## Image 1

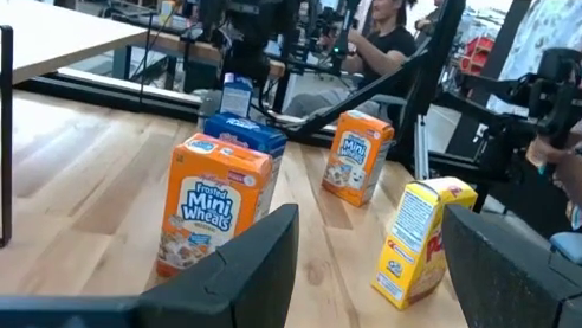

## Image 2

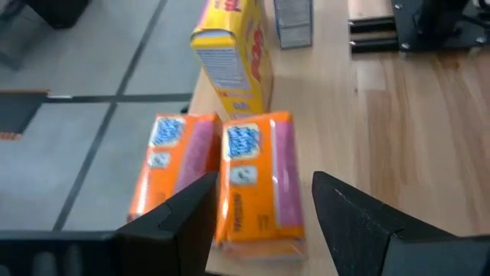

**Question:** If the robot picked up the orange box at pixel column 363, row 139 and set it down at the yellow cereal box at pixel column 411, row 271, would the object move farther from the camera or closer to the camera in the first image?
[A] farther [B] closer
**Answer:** B

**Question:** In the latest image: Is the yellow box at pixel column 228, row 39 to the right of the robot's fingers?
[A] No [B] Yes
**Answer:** A

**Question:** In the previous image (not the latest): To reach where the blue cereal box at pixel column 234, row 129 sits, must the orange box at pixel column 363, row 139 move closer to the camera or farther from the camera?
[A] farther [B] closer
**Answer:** B

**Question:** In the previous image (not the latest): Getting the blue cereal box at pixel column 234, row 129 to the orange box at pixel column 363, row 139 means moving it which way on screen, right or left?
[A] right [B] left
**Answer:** A

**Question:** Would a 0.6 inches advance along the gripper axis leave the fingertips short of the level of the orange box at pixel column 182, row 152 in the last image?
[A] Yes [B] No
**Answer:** A

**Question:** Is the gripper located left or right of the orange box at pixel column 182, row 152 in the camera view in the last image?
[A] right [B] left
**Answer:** A

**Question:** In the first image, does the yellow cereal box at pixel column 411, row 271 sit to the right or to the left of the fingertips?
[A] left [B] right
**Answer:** B

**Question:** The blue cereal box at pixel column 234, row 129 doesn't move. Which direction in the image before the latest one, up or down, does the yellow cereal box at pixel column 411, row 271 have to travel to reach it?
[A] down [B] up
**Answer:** B

